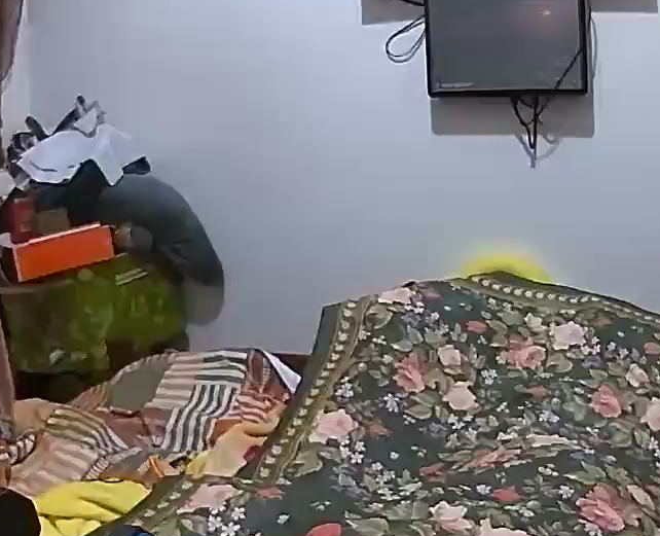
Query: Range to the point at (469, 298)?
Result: around 92.9cm
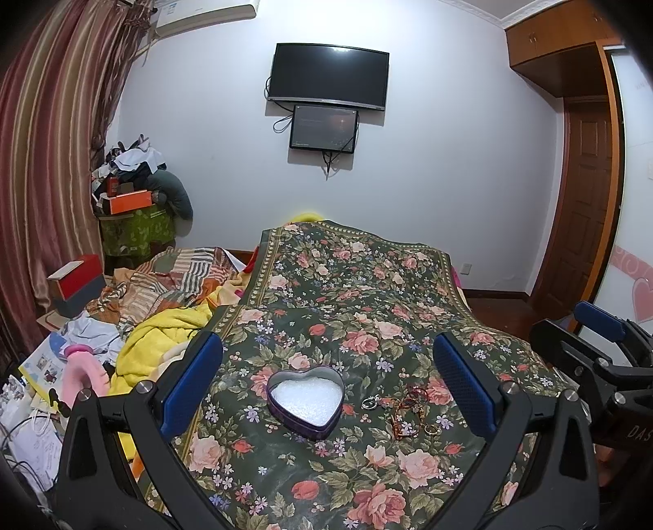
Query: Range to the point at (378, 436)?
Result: around 25.7cm
